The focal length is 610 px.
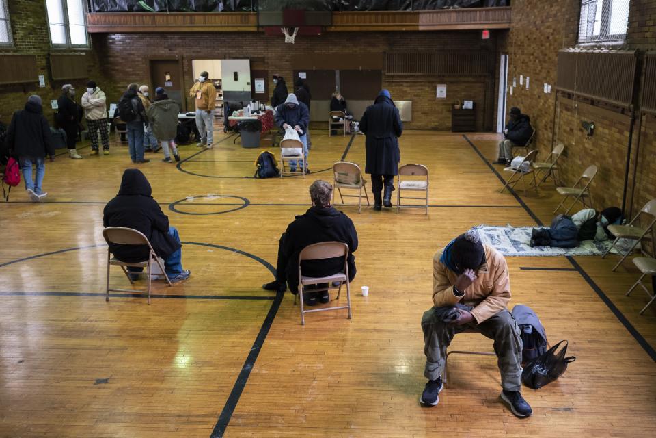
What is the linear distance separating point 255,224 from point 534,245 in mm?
3534

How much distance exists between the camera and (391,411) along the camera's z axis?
3.97 metres

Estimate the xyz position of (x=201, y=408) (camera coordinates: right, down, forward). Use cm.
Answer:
(-83, 124, 402)

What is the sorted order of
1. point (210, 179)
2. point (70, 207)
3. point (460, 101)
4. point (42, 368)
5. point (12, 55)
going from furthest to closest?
point (460, 101) → point (12, 55) → point (210, 179) → point (70, 207) → point (42, 368)

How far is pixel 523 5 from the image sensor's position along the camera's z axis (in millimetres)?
13922

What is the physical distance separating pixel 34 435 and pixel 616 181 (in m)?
7.03

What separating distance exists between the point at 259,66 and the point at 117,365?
48.4 ft

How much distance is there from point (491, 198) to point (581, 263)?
10.1 feet

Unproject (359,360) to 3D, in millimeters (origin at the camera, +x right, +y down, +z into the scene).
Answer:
(240, 1064, 4621)

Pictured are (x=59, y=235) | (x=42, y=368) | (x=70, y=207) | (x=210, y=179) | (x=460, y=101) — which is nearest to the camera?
(x=42, y=368)

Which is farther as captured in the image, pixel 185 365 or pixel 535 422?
pixel 185 365

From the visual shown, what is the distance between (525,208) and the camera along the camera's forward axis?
353 inches

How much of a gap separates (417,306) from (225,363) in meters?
1.86

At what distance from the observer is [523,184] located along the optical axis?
34.0 ft

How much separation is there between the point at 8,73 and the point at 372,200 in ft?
28.6

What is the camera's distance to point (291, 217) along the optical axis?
848cm

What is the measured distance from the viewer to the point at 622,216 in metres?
7.51

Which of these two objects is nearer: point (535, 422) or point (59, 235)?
point (535, 422)

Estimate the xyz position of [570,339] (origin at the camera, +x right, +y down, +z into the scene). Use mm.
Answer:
(1936, 958, 4898)

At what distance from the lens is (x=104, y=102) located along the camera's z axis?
13.5m

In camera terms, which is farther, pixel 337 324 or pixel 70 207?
pixel 70 207

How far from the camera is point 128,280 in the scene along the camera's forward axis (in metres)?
6.29

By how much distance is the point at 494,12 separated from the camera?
15594 millimetres
